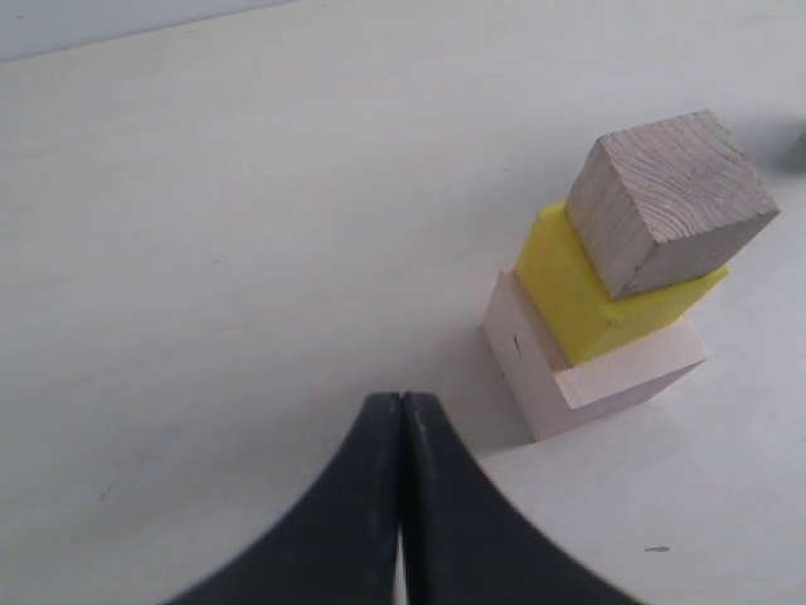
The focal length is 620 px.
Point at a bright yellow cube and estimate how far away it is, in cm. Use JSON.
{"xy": [592, 324], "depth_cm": 26.9}
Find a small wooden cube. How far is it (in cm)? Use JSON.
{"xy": [668, 198], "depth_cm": 22.3}
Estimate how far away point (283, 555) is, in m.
0.067
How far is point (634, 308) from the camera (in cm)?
25.9
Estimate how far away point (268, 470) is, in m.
0.358
